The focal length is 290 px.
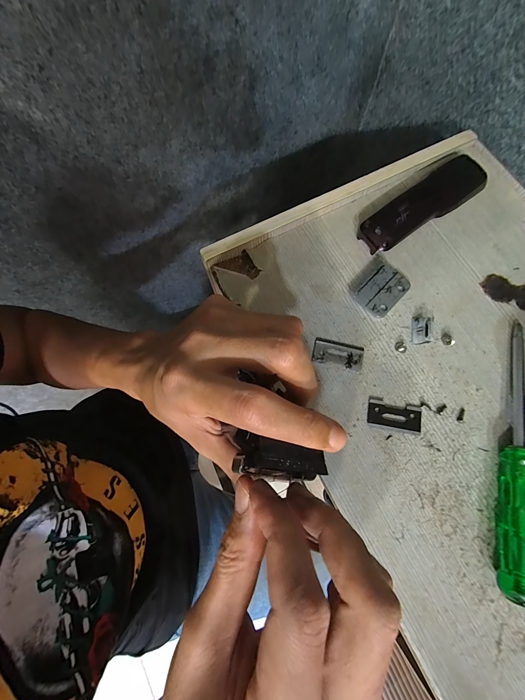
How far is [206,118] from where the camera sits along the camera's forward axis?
1.258 ft

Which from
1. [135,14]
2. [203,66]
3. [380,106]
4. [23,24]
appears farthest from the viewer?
[380,106]

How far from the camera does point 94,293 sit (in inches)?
22.04

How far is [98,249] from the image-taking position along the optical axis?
1.571 ft

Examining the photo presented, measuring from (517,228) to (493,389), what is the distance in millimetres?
156

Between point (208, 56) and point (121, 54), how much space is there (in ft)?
0.316

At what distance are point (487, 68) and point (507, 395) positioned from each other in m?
0.318

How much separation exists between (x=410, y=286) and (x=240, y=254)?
0.501 ft

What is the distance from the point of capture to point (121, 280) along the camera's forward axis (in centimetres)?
57.0

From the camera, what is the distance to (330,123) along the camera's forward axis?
0.492 metres

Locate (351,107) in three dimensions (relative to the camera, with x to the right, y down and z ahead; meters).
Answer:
(0.141, -0.385, 0.461)

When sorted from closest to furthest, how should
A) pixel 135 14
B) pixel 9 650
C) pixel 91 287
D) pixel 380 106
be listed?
pixel 9 650 < pixel 135 14 < pixel 380 106 < pixel 91 287

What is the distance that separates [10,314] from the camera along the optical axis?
321 millimetres

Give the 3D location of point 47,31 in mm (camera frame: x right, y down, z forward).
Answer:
(-185, -273, 249)

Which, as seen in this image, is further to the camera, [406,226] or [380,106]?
[380,106]

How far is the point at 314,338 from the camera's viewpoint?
0.244m

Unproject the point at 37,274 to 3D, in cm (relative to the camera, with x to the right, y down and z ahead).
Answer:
(-35.3, -11.8, 45.7)

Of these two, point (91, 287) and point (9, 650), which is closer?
point (9, 650)

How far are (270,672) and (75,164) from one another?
0.477m

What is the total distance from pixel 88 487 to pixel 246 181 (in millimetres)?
516

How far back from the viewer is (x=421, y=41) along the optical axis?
1.077 feet

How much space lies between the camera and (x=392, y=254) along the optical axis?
26.2 centimetres

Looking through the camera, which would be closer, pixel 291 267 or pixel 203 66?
pixel 291 267
